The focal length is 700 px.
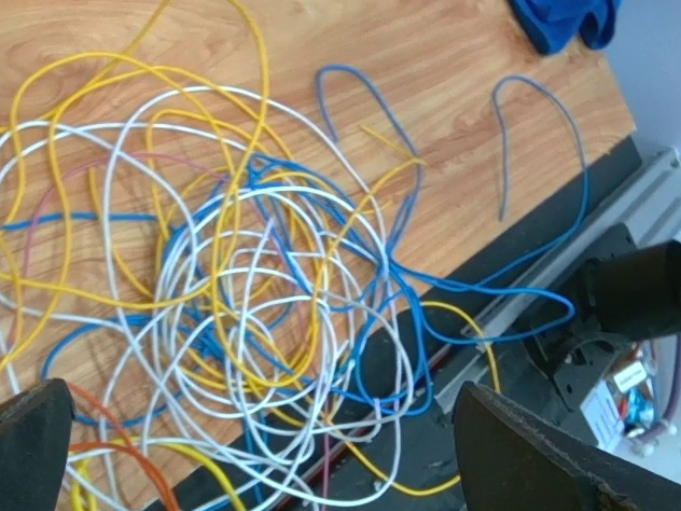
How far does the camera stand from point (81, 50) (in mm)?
284

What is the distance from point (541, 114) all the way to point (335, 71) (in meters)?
0.230

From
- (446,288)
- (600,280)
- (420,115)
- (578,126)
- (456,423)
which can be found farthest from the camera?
(578,126)

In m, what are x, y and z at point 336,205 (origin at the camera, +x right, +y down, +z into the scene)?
(-0.003, -0.025, 0.363)

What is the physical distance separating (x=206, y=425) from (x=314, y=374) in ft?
0.197

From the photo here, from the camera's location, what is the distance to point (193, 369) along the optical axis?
0.273m

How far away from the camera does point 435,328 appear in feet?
1.309

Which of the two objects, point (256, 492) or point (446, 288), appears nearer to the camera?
point (256, 492)

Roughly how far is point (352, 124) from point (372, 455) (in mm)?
180

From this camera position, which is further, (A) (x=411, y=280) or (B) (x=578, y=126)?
(B) (x=578, y=126)

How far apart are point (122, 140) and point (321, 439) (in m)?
0.155

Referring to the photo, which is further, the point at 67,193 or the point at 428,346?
the point at 428,346

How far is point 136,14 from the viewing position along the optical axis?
31.0 cm

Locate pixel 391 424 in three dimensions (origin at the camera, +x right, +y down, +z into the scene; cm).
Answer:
(2.5, 8.3, 34.4)

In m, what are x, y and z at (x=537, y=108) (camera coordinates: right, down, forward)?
(0.149, -0.112, 0.567)

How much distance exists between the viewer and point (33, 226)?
0.245 m

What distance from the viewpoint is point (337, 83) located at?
15.64 inches

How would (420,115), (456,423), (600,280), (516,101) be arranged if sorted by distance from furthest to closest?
1. (516,101)
2. (600,280)
3. (420,115)
4. (456,423)

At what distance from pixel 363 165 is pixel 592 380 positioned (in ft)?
0.723

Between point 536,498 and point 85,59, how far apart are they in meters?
0.252

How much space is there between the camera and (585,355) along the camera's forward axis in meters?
0.473

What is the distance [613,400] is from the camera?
508 mm

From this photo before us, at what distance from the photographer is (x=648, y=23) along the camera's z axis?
71.8 centimetres
